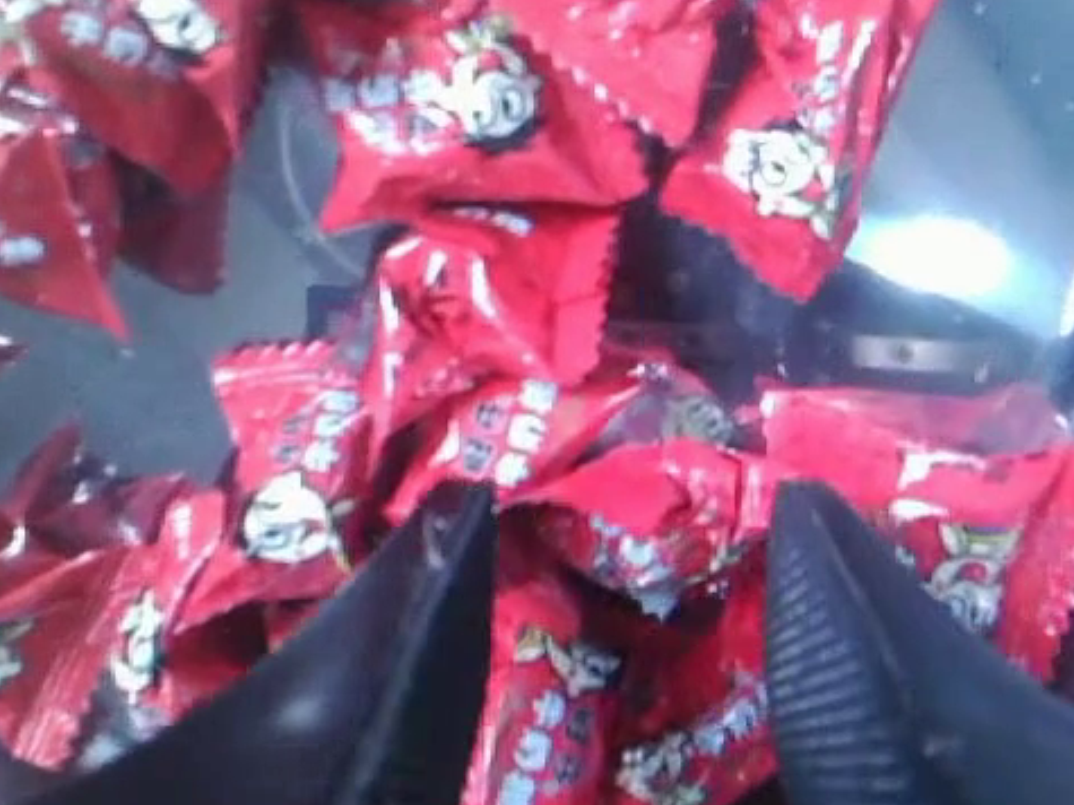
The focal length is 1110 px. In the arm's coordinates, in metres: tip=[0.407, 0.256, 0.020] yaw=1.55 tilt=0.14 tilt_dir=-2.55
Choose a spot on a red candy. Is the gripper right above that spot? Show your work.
Red candy: at (645, 537)
Where the gripper would land: (641, 519)
Offset right in the picture ~ 0.001 m
Offset up in the picture ~ -0.003 m
Picture right, in the arm's axes = (cos(yaw), sin(yaw)) = (cos(1.55), sin(1.55)) = (0.021, 1.000)
Picture up, in the arm's axes = (-sin(yaw), cos(yaw)) = (-1.000, 0.021)
Move = offset right * picture right + offset up * picture up = 0.001 * (0.021, 1.000) + (-0.003) * (-1.000, 0.021) = (0.003, 0.001) m
Goal = tip + move = (0.407, 0.256) + (0.003, 0.001) = (0.410, 0.257) m
Distance to move = sqrt(0.003**2 + 0.001**2) = 0.003 m
Lined up (within 0.02 m)? 0.003 < 0.02, so yes
